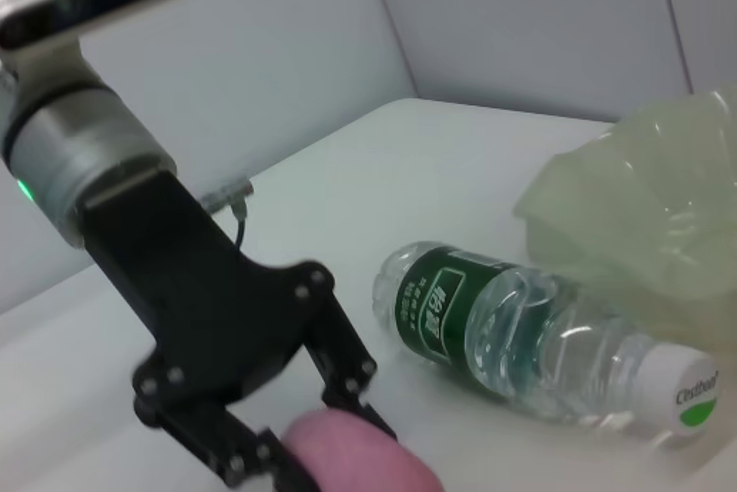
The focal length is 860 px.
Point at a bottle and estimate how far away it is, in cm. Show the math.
Position in the image: (519, 330)
Edge pixels: (512, 403), (576, 284)
Apparent span = √((576 − 512)² + (403 − 284)²) = 135 px
Actual span ≈ 6.0 cm
Distance = focal length × actual span / apparent span = 860 × 6.0 / 135 = 38.2 cm
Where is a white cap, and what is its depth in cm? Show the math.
Position in the image: (677, 384)
Edge pixels: (661, 427), (691, 348)
Apparent span = √((691 − 661)² + (427 − 348)²) = 85 px
Actual span ≈ 3.1 cm
Distance = focal length × actual span / apparent span = 860 × 3.1 / 85 = 31.4 cm
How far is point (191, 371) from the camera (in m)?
0.31
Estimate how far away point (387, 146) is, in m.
0.81
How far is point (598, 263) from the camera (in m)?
0.45
